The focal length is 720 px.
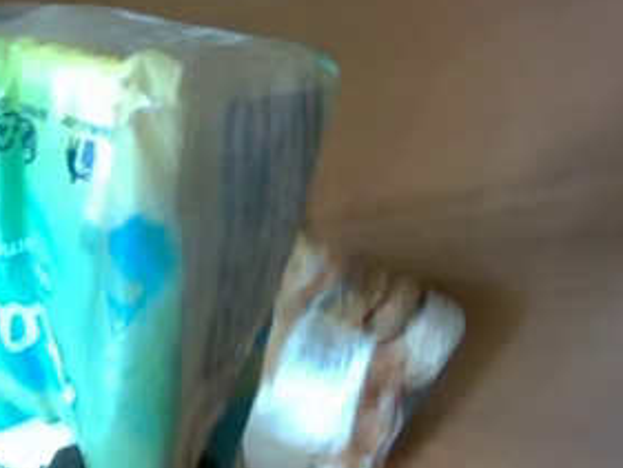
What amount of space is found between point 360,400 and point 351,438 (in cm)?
1.9

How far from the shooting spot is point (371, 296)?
0.306 meters

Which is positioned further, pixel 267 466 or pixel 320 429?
pixel 267 466

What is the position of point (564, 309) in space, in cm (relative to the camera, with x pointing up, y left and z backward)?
(-2.9, -9.4, -30.2)

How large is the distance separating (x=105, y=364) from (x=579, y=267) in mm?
259

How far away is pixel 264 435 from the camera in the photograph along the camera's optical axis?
31.0cm

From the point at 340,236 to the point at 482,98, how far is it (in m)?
0.089

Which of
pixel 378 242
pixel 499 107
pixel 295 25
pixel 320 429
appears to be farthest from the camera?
pixel 295 25

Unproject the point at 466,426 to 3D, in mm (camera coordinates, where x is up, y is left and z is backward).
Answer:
(-81, -63, -323)

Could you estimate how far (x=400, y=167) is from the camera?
33.9cm

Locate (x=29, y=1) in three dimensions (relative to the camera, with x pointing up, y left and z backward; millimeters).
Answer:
(175, 208, -506)

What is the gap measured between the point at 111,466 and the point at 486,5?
0.288 metres

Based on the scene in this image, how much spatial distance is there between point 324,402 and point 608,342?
0.347ft

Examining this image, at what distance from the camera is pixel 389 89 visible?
0.342m

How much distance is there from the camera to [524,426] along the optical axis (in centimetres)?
31.0

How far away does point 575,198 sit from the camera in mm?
299

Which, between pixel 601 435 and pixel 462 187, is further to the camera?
pixel 462 187

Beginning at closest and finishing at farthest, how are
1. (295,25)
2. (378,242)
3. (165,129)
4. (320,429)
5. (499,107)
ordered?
(165,129)
(320,429)
(499,107)
(378,242)
(295,25)

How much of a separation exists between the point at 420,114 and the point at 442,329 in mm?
101

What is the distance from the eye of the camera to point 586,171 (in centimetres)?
29.7

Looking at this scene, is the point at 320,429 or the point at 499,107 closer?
the point at 320,429

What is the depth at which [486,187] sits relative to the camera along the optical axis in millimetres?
318

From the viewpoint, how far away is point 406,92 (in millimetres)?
338
